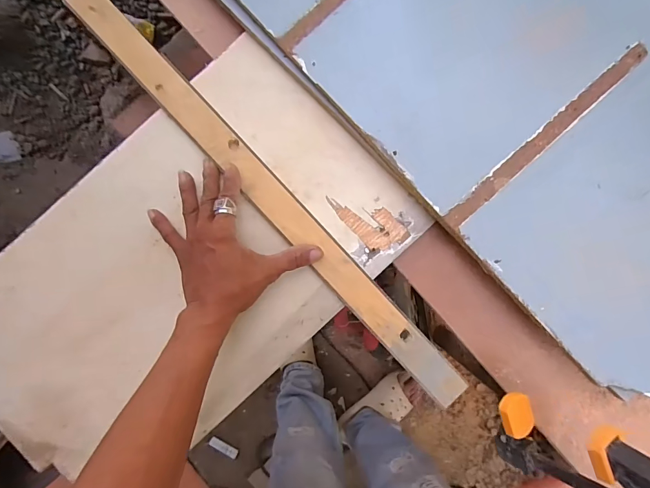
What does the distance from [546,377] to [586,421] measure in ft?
0.213

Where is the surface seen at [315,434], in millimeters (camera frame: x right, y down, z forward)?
(-19, 392, 776)

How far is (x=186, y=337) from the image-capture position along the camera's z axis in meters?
0.340

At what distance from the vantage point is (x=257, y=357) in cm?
42.7

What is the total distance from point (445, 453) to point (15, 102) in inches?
58.26

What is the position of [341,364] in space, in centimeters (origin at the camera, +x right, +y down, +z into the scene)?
(4.5, 33.8, 106.7)

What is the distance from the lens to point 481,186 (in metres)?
0.394

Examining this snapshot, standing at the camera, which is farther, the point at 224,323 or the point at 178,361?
the point at 224,323

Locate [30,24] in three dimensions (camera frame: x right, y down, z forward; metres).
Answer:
(-0.747, -0.551, 1.021)

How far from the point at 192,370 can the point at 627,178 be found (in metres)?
0.468

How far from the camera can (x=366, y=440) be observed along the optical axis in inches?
33.68

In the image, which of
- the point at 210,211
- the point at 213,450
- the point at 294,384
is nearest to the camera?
the point at 210,211

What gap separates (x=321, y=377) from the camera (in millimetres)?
993

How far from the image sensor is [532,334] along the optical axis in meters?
0.444

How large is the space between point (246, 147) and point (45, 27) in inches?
38.91

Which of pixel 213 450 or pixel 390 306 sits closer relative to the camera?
pixel 390 306

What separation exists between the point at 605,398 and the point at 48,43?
4.580 feet

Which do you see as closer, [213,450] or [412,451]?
[412,451]

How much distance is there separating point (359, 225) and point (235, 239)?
140mm

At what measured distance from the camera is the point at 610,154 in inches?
15.83

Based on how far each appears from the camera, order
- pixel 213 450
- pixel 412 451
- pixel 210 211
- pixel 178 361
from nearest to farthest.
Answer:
pixel 178 361 → pixel 210 211 → pixel 412 451 → pixel 213 450

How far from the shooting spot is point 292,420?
2.701ft

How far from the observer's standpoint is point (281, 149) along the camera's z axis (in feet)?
1.440
